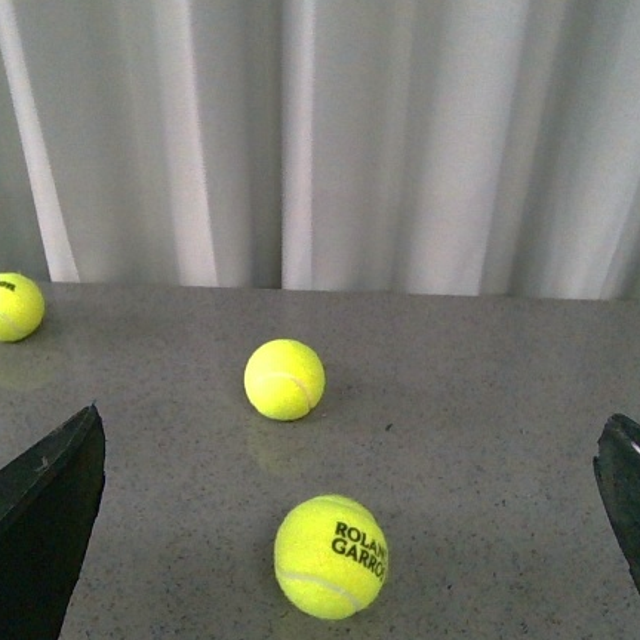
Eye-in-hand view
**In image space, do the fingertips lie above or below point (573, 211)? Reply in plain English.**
In the photo, the fingertips are below point (573, 211).

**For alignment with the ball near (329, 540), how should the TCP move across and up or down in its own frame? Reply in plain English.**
The sideways and vertical offset from the gripper's axis to the ball near (329, 540) is 1.3 centimeters to the right and 21.8 centimeters down.

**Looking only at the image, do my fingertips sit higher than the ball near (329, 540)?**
Yes.

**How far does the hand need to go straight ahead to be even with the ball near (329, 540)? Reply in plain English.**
Along where the gripper points, the separation between its tips and the ball near (329, 540) is 14.4 centimeters.

